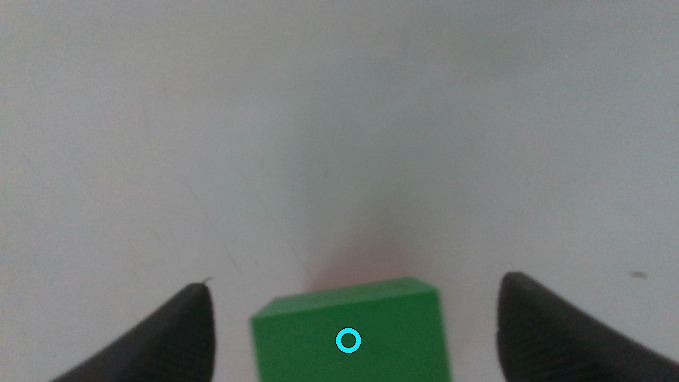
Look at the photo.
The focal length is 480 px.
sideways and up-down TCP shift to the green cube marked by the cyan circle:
3 mm to the left; 6 mm down
